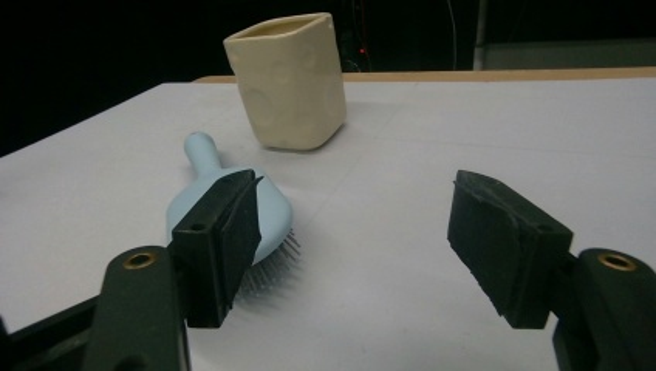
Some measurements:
Along the camera's viewing axis, the cup near (288, 81) is 274 mm out.
Of the spot at (68, 291) and the hairbrush near (273, 214), nearest the camera position is the hairbrush near (273, 214).
The estimated depth of the spot at (211, 345) from the camera is 170 mm.
The depth of the spot at (222, 105) is 483 mm.
The distance between the camera and the spot at (577, 96) comes out to 315 mm.
In the comparison between the spot at (34, 108) and the spot at (336, 138), the closer to the camera is the spot at (336, 138).
Taking depth into account, the cup near (288, 81) and the hairbrush near (273, 214) are 138 mm apart.
Along the camera's viewing axis, the spot at (624, 118) is 269 mm out.
